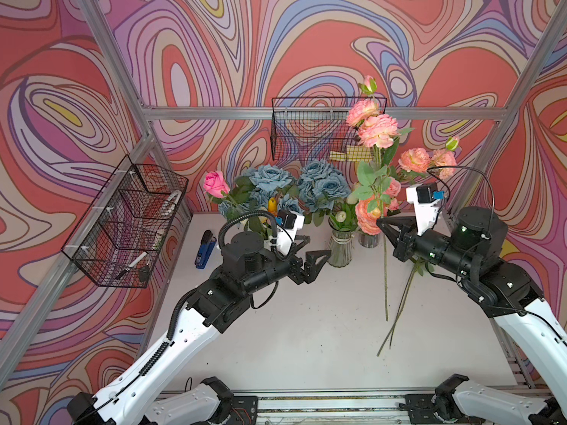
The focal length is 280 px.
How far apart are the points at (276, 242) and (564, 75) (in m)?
0.871
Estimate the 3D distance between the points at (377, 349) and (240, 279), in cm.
57.0
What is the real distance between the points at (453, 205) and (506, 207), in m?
0.309
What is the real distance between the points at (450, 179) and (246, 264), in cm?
101.7
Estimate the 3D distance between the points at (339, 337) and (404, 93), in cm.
81.4
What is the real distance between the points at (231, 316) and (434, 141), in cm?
95.4
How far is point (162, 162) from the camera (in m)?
1.034
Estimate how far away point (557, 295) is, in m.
0.743
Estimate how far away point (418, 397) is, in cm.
76.6
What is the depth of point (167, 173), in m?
0.852
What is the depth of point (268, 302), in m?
0.578
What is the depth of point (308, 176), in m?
0.777
